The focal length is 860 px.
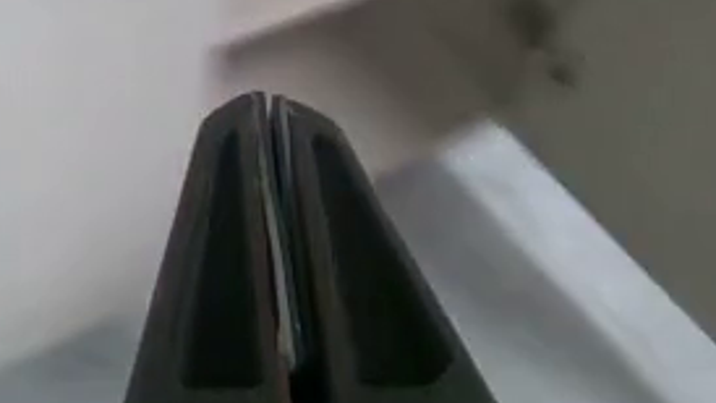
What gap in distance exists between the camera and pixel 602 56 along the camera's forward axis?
0.791m

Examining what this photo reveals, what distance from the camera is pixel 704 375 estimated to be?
997mm

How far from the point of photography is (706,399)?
98.2cm

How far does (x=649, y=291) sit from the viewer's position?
3.392ft

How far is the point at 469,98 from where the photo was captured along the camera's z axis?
896 mm

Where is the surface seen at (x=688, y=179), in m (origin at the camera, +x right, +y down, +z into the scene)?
(0.283, -0.020, 0.803)

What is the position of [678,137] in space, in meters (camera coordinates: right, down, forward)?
(0.267, -0.055, 0.779)

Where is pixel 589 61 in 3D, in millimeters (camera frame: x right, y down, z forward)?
(202, -126, 805)

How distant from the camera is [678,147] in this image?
784 mm

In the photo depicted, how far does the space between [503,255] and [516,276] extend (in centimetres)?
2.7

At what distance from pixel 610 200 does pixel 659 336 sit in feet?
0.704

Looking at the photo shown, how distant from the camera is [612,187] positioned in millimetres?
874

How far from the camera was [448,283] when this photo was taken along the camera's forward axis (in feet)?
3.149

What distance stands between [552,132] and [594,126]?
0.155 feet

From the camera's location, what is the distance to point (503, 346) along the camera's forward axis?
37.18 inches
